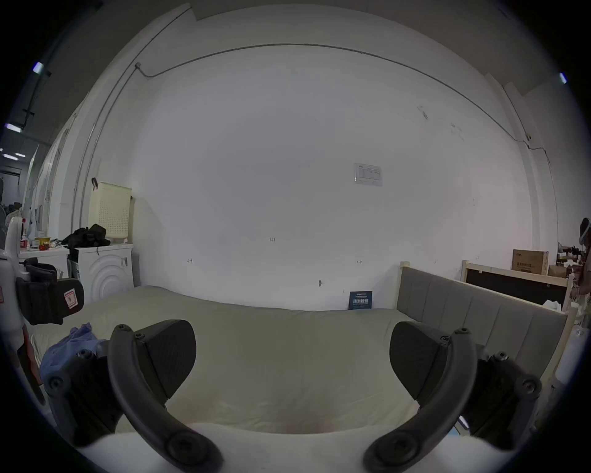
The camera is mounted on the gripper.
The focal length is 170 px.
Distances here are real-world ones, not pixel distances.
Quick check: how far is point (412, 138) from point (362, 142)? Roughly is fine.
54 centimeters

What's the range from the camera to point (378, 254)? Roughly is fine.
116 centimeters

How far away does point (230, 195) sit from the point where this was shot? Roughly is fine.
116 centimeters

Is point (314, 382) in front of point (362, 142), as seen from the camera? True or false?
true

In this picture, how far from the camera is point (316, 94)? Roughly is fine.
115 centimeters

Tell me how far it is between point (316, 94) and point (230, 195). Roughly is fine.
110 centimeters

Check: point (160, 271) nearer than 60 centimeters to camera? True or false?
false

